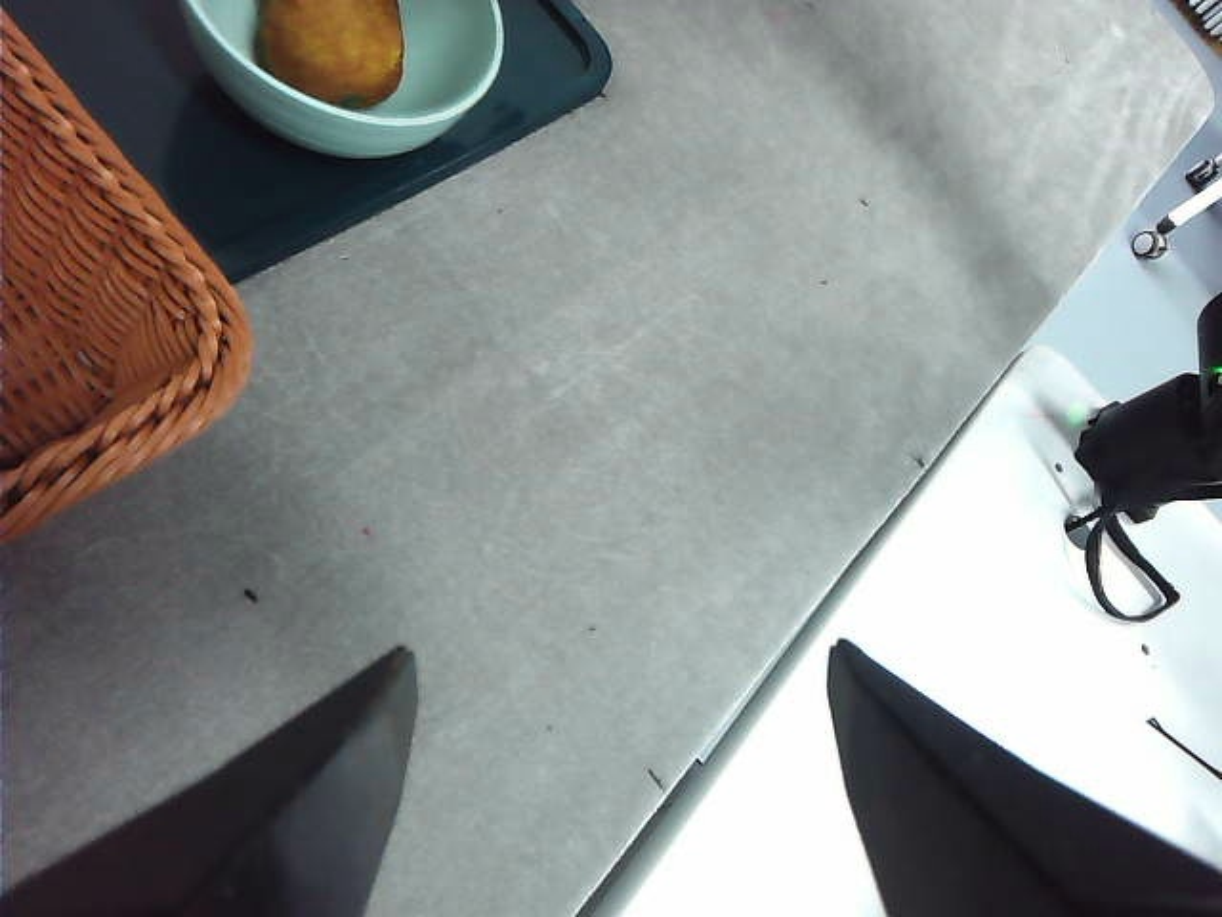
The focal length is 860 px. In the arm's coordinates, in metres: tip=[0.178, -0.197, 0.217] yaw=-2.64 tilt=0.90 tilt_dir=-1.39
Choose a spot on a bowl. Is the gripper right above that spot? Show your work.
Bowl: at (455, 37)
Where the gripper would land: (405, 810)
Error right in the picture ~ -0.022 m (measured in the arm's xy plane; from this camera angle, the point appears right of the landing spot)
Error up in the picture ~ 0.296 m
Picture right, in the arm's axes = (cos(yaw), sin(yaw)) = (cos(-2.64), sin(-2.64)) = (-0.877, -0.481)
Picture up, in the arm's axes = (-sin(yaw), cos(yaw)) = (0.481, -0.877)
Move = error right * picture right + error up * picture up = -0.022 * (-0.877, -0.481) + 0.296 * (0.481, -0.877) = (0.162, -0.249) m
Target = tip + move = (0.178, -0.197) + (0.162, -0.249) = (0.340, -0.446) m
Distance to move = sqrt(0.162**2 + (-0.249)**2) = 0.297 m
Lined up (within 0.02 m)? 0.297 >= 0.02, so no
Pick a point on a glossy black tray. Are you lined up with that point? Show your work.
Glossy black tray: at (256, 199)
Where the gripper would land: (405, 810)
Error right in the picture ~ -0.085 m
Error up in the picture ~ 0.217 m
Picture right, in the arm's axes = (cos(yaw), sin(yaw)) = (cos(-2.64), sin(-2.64)) = (-0.877, -0.481)
Picture up, in the arm's axes = (-sin(yaw), cos(yaw)) = (0.481, -0.877)
Move = error right * picture right + error up * picture up = -0.085 * (-0.877, -0.481) + 0.217 * (0.481, -0.877) = (0.179, -0.149) m
Target = tip + move = (0.178, -0.197) + (0.179, -0.149) = (0.357, -0.346) m
Distance to move = sqrt(0.179**2 + (-0.149)**2) = 0.233 m
Lined up (within 0.02 m)? 0.233 >= 0.02, so no
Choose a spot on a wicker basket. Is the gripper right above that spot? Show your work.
Wicker basket: at (125, 333)
Where the gripper would land: (405, 810)
Error right in the picture ~ -0.109 m
Error up in the picture ~ 0.132 m
Picture right, in the arm's axes = (cos(yaw), sin(yaw)) = (cos(-2.64), sin(-2.64)) = (-0.877, -0.481)
Picture up, in the arm's axes = (-sin(yaw), cos(yaw)) = (0.481, -0.877)
Move = error right * picture right + error up * picture up = -0.109 * (-0.877, -0.481) + 0.132 * (0.481, -0.877) = (0.159, -0.063) m
Target = tip + move = (0.178, -0.197) + (0.159, -0.063) = (0.337, -0.260) m
Distance to move = sqrt(0.159**2 + (-0.063)**2) = 0.171 m
Lined up (within 0.02 m)? 0.171 >= 0.02, so no
